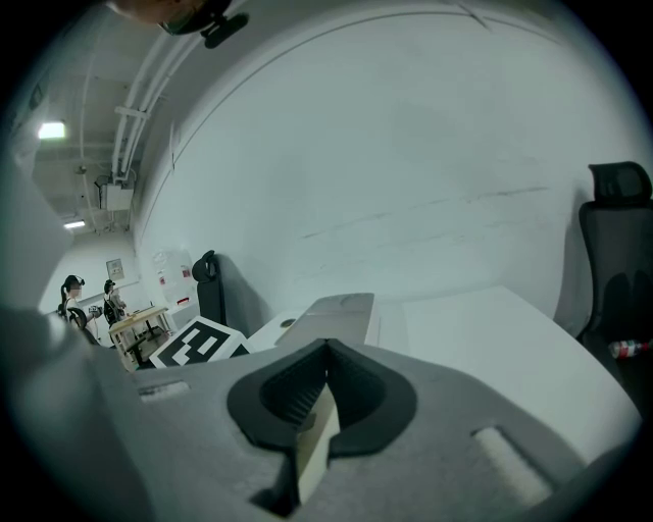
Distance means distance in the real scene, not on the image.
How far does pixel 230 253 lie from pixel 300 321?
25.79 inches

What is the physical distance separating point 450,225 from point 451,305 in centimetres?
24.9

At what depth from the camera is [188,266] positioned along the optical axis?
99.8cm

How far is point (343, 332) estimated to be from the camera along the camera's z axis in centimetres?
29.7

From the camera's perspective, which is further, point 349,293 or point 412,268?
point 349,293

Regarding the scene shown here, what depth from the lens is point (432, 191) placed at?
1.348 feet

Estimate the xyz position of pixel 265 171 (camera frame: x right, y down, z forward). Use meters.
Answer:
(-0.275, -0.395, 0.603)

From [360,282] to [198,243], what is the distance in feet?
3.670

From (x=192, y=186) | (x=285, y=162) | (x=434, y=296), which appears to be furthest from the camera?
(x=192, y=186)

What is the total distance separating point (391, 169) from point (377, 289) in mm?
415

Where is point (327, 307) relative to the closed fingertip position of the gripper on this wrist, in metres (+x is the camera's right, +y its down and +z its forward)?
(0.005, 0.082, 0.326)

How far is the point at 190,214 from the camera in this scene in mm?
896

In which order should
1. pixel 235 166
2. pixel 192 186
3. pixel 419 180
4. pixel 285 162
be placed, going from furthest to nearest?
1. pixel 192 186
2. pixel 235 166
3. pixel 285 162
4. pixel 419 180

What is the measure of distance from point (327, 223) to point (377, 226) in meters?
0.180

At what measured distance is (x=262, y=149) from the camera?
585 millimetres

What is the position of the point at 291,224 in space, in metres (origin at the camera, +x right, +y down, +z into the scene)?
(-0.149, -0.146, 0.611)

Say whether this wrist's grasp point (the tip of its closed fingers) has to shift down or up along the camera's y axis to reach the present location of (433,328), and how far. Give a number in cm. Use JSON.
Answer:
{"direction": "down", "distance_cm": 12.0}

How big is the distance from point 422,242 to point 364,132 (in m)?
0.429

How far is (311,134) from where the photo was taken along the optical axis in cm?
50.1

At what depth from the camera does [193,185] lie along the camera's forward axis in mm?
829

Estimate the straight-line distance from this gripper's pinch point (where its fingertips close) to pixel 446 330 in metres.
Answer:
0.374

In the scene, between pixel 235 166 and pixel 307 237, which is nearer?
pixel 307 237

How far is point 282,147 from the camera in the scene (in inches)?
21.77

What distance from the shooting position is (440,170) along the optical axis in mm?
386

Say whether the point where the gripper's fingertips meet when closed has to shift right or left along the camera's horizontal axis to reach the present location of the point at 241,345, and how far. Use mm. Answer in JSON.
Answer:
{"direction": "left", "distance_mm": 65}

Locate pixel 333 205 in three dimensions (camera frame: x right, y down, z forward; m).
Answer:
(0.019, -0.198, 0.535)

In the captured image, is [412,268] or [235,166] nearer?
[412,268]
